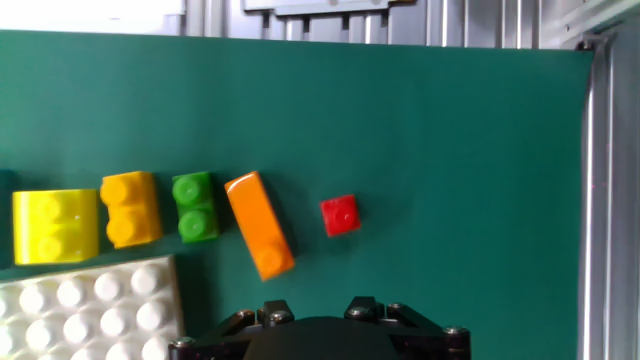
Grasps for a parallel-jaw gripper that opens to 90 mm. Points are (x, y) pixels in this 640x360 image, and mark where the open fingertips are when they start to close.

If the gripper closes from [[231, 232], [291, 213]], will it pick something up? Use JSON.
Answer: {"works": true}

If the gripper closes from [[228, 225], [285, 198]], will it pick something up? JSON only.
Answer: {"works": true}

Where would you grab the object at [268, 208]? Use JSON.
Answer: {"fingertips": [[234, 233], [287, 210]]}

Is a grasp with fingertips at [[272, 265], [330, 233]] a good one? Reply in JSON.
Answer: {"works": false, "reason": "finger_hits_object"}

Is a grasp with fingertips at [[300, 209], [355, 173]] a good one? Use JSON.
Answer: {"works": false, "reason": "slips"}

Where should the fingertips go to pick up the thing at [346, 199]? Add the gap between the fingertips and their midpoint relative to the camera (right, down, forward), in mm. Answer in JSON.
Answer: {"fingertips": [[312, 219], [366, 206]], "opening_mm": 53, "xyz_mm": [15, 25, 423]}

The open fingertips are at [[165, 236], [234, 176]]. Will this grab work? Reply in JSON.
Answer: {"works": false, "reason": "blocked"}

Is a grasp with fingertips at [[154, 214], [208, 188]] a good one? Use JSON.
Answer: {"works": false, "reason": "blocked"}

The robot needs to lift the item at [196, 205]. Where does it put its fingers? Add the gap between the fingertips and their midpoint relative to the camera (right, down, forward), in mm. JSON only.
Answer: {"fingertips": [[191, 163], [206, 248]], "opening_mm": 79, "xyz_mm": [-115, 18, 416]}

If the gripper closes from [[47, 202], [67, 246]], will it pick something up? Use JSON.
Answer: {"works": false, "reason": "too_narrow"}

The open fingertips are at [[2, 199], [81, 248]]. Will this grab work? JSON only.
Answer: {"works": false, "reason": "finger_hits_object"}

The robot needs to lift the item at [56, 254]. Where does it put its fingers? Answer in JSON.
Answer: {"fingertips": [[25, 185], [92, 264]]}

